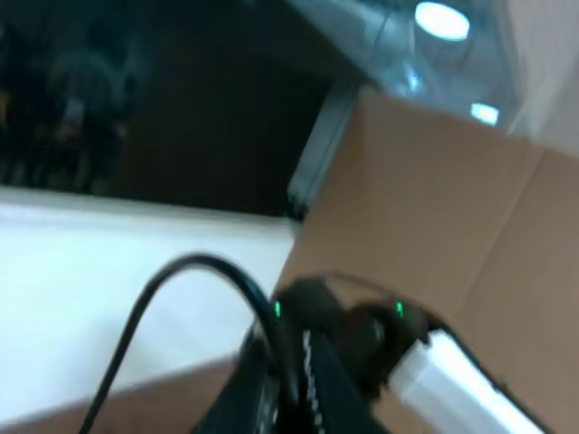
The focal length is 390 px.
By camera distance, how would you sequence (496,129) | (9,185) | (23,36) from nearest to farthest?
(23,36) < (9,185) < (496,129)

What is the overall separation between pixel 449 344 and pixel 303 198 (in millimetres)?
739

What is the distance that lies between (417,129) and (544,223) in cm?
32.2

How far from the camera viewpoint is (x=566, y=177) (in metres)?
0.71

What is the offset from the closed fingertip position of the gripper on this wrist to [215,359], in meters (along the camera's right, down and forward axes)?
(-0.184, 0.322, 0.878)

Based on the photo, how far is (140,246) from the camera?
2.153 ft

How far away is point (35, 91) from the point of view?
0.52 metres

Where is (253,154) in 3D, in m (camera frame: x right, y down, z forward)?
(-0.081, -0.142, 0.898)

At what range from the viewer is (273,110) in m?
0.88

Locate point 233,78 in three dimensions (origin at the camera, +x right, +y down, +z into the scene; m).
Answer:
(-0.109, -0.270, 0.765)

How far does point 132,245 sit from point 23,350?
21.2cm

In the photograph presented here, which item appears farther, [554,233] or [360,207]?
[360,207]

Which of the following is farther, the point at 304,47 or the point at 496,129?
the point at 304,47

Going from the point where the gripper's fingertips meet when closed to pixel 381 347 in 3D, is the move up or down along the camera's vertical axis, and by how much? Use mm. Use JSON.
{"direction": "down", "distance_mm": 74}

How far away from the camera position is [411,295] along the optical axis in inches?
33.46

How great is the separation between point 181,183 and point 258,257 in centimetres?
27.3

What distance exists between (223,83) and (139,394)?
0.65 meters

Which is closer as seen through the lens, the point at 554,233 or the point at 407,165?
the point at 554,233

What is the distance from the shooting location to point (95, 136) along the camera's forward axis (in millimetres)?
608

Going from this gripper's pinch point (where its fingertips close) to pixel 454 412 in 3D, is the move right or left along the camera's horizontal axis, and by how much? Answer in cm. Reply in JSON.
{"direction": "right", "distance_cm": 12.7}

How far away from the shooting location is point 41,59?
0.52 meters

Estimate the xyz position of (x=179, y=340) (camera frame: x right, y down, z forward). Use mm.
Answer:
(-236, 264, 835)

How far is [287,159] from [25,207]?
0.60m

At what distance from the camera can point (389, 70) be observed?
100.9 centimetres

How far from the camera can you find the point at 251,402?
2.51 inches

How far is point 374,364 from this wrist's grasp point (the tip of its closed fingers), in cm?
25.4

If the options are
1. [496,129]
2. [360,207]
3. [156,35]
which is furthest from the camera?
[360,207]
